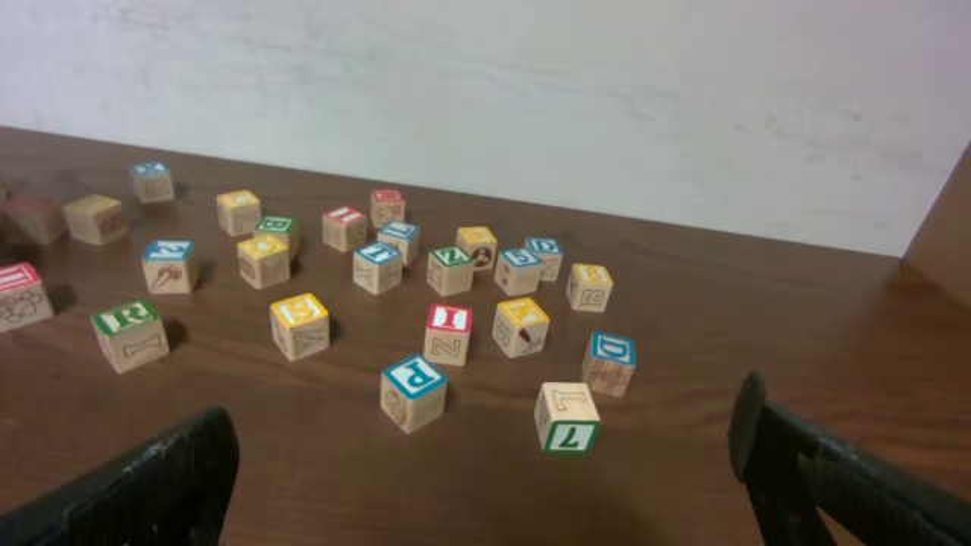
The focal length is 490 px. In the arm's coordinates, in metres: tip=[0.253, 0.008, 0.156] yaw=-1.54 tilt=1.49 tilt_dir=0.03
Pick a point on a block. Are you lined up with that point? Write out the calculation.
Block: pixel (413, 379)
Spot straight below the gripper: below the image
Offset right in the image ≈ -0.028 m
Offset up in the image ≈ 0.158 m
Image right, in the arm's axes = (cos(yaw), sin(yaw)) = (cos(-1.54), sin(-1.54)) = (0.031, -1.000)
Image up, in the arm's axes = (-sin(yaw), cos(yaw)) = (1.000, 0.031)
Move = offset right × image right + offset up × image up = -0.028 × (0.031, -1.000) + 0.158 × (1.000, 0.031) = (0.157, 0.033) m
Goal = tip + move = (0.253, 0.008) + (0.157, 0.033) = (0.410, 0.041) m
Length of the move = √(0.157² + 0.033²) = 0.160 m
Lined up (within 0.02 m)? 0.160 ≥ 0.02, so no
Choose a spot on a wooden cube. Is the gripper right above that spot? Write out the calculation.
Wooden cube: pixel (129, 331)
Spot straight below the gripper: below the image
Offset right in the image ≈ -0.203 m
Offset up in the image ≈ 0.172 m
Image right, in the arm's axes = (cos(yaw), sin(yaw)) = (cos(-1.54), sin(-1.54)) = (0.031, -1.000)
Image up, in the arm's axes = (-sin(yaw), cos(yaw)) = (1.000, 0.031)
Move = offset right × image right + offset up × image up = -0.203 × (0.031, -1.000) + 0.172 × (1.000, 0.031) = (0.166, 0.208) m
Goal = tip + move = (0.253, 0.008) + (0.166, 0.208) = (0.419, 0.216) m
Length of the move = √(0.166² + 0.208²) = 0.266 m
Lined up (within 0.02 m)? 0.266 ≥ 0.02, so no
